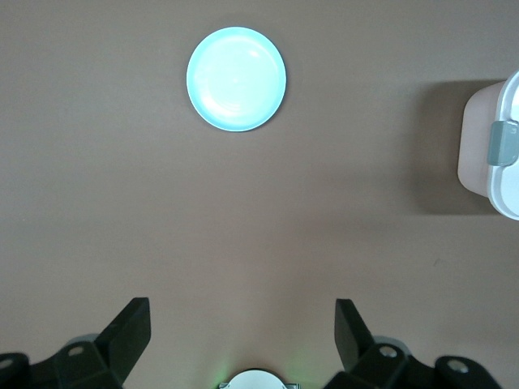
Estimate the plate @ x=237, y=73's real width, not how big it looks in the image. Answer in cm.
18.4 cm
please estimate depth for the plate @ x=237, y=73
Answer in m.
0.589 m
